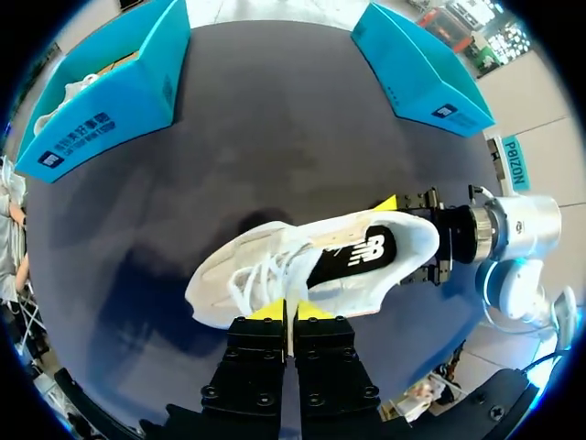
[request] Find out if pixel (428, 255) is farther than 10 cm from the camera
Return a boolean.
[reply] True
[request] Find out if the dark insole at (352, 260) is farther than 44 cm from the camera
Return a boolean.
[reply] False
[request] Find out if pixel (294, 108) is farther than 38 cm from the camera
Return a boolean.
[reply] False
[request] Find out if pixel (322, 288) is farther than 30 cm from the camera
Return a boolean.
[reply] False
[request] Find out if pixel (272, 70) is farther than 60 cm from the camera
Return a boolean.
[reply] False
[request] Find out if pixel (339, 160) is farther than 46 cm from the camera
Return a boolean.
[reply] False
